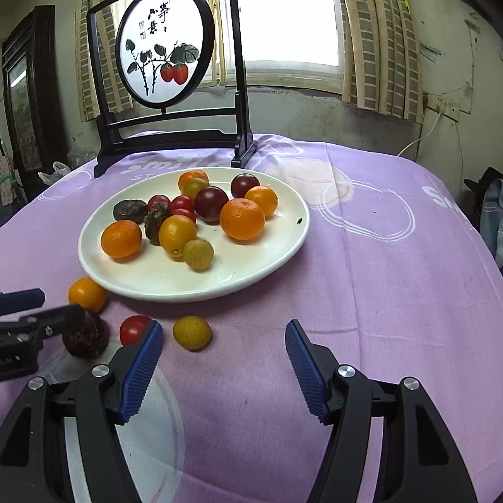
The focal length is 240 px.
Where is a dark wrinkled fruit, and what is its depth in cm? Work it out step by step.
Location: (158, 213)
Edge pixels: (149, 241), (160, 202)
Span in the image = √((160 - 149)² + (241 - 202)²) = 41 px
Actual span ≈ 4.2 cm
Depth = focal length × actual span / span in the image = 240 × 4.2 / 41 = 24.6 cm
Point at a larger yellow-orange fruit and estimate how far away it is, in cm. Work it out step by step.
Location: (242, 217)
Edge pixels: (219, 218), (264, 221)
Span in the image = √((264 - 219)² + (221 - 218)²) = 45 px
Actual span ≈ 4.5 cm
Depth = focal length × actual span / span in the image = 240 × 4.5 / 45 = 24.0 cm
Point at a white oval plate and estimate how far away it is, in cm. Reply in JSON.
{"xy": [153, 276], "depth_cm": 21.8}
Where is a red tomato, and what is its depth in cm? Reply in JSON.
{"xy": [132, 329], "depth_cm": 15.9}
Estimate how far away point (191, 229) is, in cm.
22.1
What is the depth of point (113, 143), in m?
0.501
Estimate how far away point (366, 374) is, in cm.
13.7
